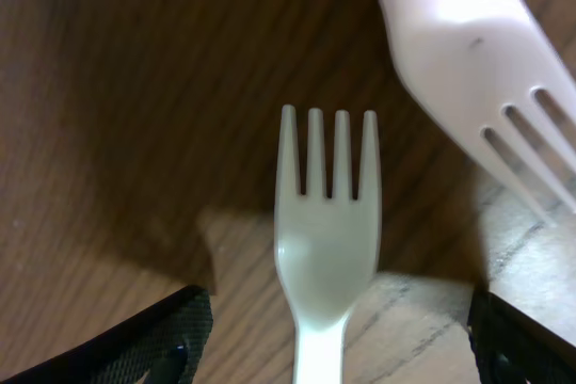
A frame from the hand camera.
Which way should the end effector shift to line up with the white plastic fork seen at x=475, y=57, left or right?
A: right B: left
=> A
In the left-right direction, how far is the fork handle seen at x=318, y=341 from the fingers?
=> left: 0.2 in
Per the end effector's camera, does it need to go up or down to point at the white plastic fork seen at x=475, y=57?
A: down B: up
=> B
